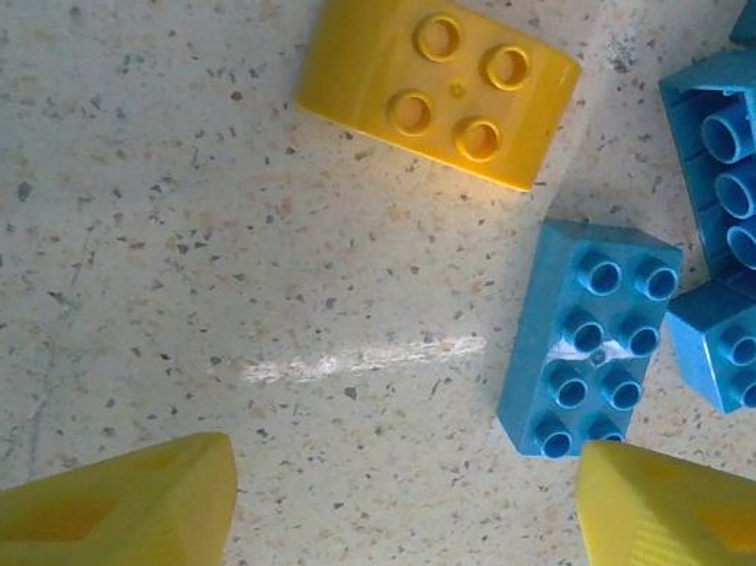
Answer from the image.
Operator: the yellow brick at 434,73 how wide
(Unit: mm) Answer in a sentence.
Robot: Side to side, the width of the yellow brick at 434,73 is about 31 millimetres.
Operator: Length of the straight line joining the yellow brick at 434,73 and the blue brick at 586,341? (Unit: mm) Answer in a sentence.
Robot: The direct distance between the yellow brick at 434,73 and the blue brick at 586,341 works out to 77 millimetres.
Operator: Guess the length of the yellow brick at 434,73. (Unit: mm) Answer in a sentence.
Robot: Measured end to end, the yellow brick at 434,73 is approximately 59 millimetres.
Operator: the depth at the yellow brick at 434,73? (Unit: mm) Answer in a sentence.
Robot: The distance between the lens and the yellow brick at 434,73 is 118 millimetres.
